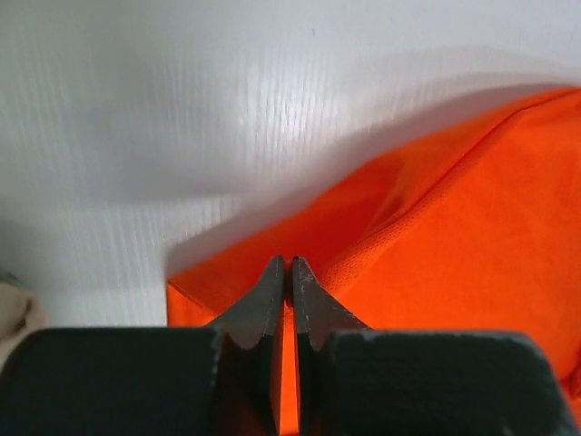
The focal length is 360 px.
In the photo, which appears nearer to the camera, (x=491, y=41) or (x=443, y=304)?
(x=491, y=41)

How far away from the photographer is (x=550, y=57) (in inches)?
7.85

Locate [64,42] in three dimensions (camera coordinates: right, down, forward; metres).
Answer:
(-0.089, -0.071, 0.138)

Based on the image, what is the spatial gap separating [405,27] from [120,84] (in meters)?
0.134

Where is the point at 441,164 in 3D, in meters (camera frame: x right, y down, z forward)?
(0.079, -0.031, 0.188)

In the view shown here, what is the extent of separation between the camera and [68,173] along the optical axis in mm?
157

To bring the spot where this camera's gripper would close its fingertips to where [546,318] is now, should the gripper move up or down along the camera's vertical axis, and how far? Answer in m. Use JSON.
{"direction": "down", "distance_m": 0.063}

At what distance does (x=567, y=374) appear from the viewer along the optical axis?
0.335m

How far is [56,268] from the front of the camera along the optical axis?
17.2 centimetres

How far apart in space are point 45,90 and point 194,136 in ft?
0.198

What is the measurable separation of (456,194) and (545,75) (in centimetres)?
8.2

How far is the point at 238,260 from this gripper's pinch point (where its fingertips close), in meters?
0.050

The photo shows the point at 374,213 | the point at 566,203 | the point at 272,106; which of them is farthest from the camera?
the point at 566,203

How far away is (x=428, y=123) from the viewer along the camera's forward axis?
195 mm

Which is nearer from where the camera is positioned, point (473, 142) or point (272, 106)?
point (272, 106)

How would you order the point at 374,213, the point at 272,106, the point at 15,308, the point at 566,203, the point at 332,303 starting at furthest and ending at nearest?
1. the point at 566,203
2. the point at 374,213
3. the point at 272,106
4. the point at 15,308
5. the point at 332,303

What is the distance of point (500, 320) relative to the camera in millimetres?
289

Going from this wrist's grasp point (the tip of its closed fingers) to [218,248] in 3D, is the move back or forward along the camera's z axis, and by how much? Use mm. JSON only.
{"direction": "forward", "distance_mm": 42}

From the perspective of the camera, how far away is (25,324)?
0.409 feet

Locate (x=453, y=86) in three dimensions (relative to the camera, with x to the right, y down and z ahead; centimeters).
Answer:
(8.6, -7.4, 19.0)

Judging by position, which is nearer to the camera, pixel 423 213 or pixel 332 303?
pixel 332 303

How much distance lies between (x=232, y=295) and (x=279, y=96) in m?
0.102

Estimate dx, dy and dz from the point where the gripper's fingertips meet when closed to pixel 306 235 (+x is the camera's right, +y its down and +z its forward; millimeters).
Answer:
(9, -11, 43)

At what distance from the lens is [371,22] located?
0.543 feet

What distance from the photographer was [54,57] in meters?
0.139

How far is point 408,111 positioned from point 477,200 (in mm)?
85

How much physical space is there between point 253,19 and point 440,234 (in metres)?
0.170
